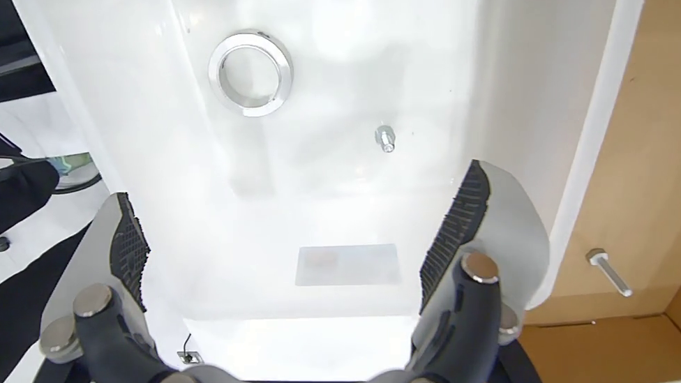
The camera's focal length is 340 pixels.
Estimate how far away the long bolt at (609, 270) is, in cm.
23.2
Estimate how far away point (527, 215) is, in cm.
9.0
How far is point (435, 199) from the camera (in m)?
0.247
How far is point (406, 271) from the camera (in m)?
0.188
